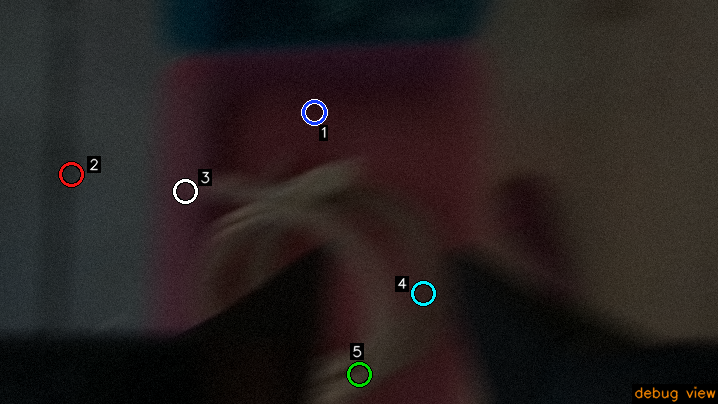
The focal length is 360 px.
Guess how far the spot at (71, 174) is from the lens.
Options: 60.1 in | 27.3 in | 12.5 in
12.5 in

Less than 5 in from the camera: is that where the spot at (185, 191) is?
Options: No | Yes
No

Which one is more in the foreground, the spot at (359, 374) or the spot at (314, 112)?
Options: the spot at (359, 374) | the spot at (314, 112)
the spot at (359, 374)

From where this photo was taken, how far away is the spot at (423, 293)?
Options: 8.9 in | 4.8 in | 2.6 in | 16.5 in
8.9 in

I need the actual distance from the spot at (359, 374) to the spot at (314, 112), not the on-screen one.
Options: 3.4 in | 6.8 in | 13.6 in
6.8 in

